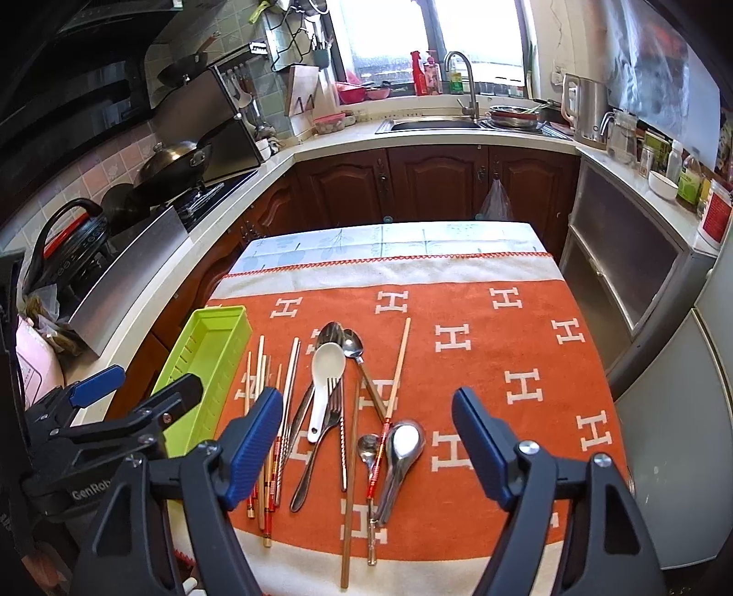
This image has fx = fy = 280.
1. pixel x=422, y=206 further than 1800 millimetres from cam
no
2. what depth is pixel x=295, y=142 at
around 1024 millimetres
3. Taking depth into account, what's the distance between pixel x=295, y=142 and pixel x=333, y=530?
around 1291 millimetres
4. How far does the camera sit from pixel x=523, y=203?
around 904 millimetres
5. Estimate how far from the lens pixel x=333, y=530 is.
around 218 millimetres
